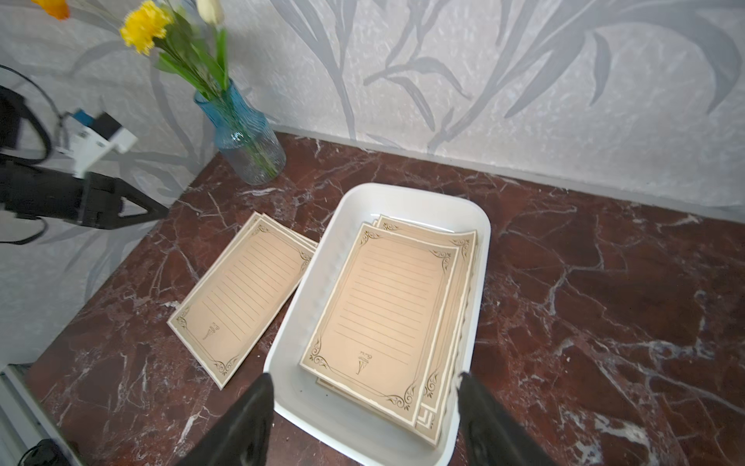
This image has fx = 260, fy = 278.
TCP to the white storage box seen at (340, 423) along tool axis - 14.5cm
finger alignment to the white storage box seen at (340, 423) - Left 3.4cm, down 27.7cm
